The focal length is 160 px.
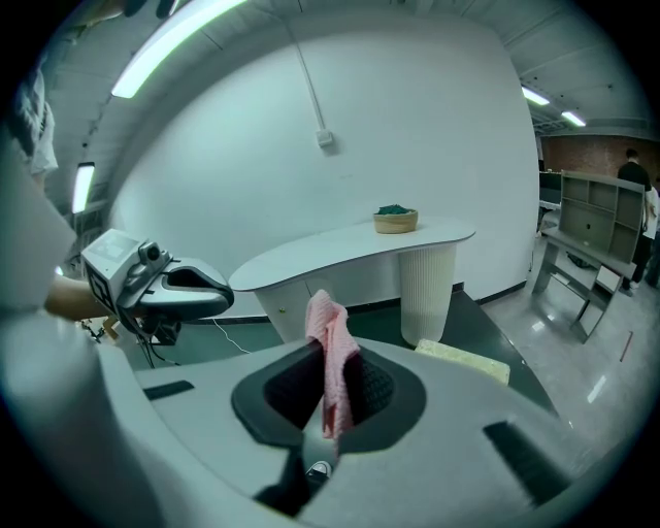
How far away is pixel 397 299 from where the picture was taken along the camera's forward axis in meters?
1.266

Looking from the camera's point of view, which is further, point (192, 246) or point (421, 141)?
point (192, 246)

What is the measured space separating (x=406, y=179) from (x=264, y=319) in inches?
69.30

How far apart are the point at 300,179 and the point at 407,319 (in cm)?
110.9

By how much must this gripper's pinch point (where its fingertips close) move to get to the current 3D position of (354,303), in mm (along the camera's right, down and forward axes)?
(197, 326, 1196)

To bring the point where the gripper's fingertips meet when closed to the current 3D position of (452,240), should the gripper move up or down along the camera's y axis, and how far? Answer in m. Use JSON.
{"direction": "up", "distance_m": 0.123}

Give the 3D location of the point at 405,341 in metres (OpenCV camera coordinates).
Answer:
(0.513, 0.572, 0.948)

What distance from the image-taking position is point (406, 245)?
1.759ft

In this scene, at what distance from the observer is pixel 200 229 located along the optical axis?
1128mm

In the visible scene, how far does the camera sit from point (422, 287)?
681 mm

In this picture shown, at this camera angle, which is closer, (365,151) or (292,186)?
(365,151)

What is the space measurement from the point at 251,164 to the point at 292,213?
46.8cm

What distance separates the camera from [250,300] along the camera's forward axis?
139.3 centimetres

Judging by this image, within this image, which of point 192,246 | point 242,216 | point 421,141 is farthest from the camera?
point 192,246

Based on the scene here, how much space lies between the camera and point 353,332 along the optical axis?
1.164 m

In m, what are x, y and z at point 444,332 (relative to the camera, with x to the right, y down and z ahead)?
(0.792, 0.512, 0.890)

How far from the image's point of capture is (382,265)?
1143 millimetres

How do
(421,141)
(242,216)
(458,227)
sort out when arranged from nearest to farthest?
1. (458,227)
2. (421,141)
3. (242,216)

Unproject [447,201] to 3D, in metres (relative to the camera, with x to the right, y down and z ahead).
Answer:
(0.810, -0.413, 0.910)

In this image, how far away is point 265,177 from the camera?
94.5 cm

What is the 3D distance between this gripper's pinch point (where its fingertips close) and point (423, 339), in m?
0.622

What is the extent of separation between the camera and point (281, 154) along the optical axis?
0.879 meters

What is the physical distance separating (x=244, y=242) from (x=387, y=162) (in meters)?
1.194

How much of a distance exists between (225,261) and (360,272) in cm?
118.5

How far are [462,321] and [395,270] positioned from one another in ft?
2.141

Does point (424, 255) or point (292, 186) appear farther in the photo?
point (292, 186)

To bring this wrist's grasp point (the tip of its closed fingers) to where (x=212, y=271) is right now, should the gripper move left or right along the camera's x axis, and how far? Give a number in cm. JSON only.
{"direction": "left", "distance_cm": 14.7}
